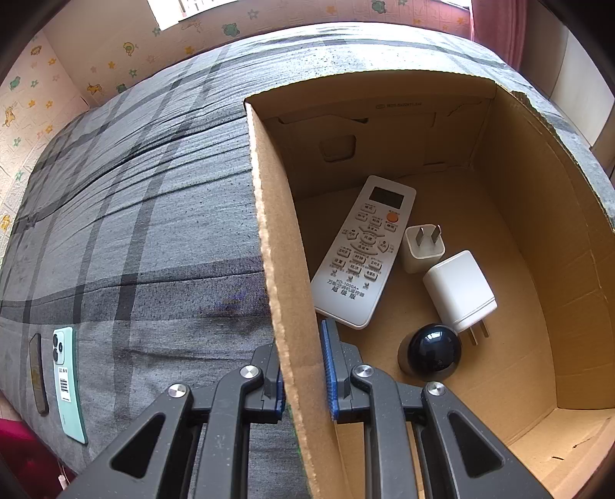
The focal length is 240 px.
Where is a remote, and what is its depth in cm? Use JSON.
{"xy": [349, 281], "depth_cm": 15.5}
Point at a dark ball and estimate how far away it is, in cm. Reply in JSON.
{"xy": [434, 349], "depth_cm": 11.6}
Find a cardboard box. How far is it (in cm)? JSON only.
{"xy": [487, 169], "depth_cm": 17.4}
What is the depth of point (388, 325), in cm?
15.9
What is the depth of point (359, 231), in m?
0.173
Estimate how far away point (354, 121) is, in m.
0.150
